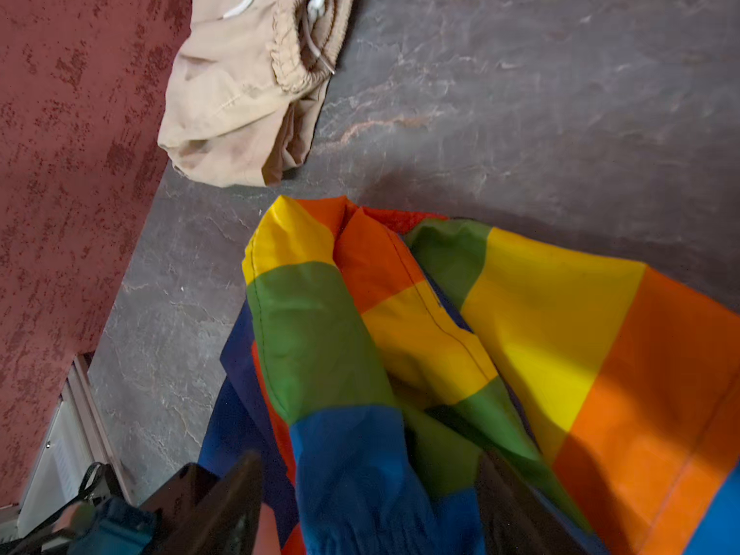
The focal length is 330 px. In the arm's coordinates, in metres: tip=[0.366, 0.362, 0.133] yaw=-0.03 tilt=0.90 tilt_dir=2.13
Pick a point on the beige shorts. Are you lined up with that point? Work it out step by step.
Beige shorts: pixel (248, 79)
Going straight down, the gripper lands at: (442, 434)
Offset right in the image ~ -0.171 m
Offset up in the image ~ 0.272 m
Image right, in the arm's axes = (cos(yaw), sin(yaw)) = (cos(-0.03), sin(-0.03)) = (1.000, -0.030)
Image up, in the arm's axes = (-sin(yaw), cos(yaw)) = (0.030, 1.000)
Move = offset right * image right + offset up * image up = -0.171 * (1.000, -0.030) + 0.272 * (0.030, 1.000) = (-0.163, 0.277) m
New position = tip + move = (0.366, 0.362) + (-0.163, 0.277) = (0.203, 0.639) m
Distance to move = sqrt((-0.163)**2 + 0.277**2) = 0.321 m
Lined up (within 0.02 m)? 0.321 >= 0.02, so no
